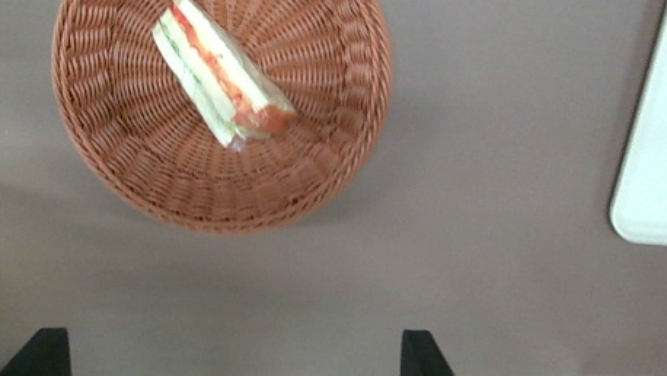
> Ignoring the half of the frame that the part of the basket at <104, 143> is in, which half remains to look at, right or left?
right
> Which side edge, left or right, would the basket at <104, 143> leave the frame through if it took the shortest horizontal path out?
left
